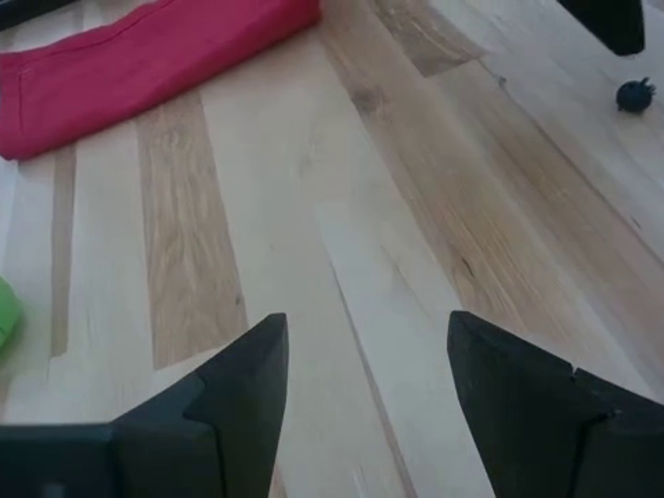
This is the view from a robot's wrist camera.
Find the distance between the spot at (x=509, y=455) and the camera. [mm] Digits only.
78
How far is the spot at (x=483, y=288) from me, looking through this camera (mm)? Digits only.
184
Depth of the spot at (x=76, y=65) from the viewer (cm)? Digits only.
32.5
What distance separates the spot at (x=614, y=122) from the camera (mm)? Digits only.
214
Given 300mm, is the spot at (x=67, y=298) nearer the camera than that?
yes
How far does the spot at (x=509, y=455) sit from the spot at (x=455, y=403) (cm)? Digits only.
8.8
